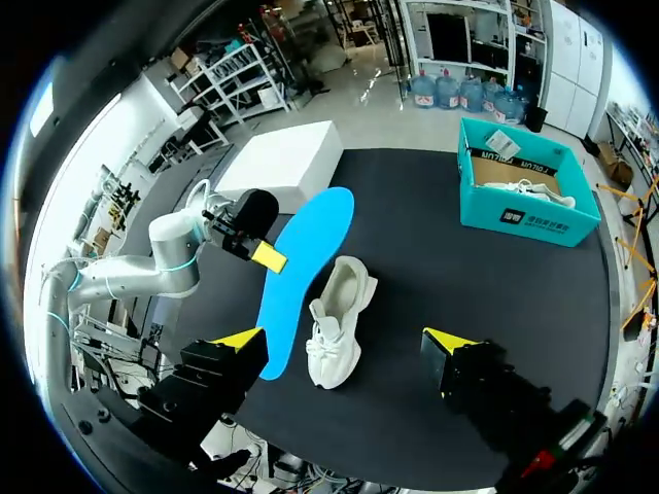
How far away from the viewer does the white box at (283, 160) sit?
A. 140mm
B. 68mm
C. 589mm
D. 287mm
C. 589mm

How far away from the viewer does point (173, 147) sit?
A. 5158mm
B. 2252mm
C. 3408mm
B. 2252mm

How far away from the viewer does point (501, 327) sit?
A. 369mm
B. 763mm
A. 369mm

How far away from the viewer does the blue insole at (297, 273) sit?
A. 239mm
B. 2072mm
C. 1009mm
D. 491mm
A. 239mm

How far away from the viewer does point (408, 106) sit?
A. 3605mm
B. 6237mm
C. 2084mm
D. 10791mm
C. 2084mm

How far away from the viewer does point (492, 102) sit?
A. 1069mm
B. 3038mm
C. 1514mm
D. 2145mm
C. 1514mm

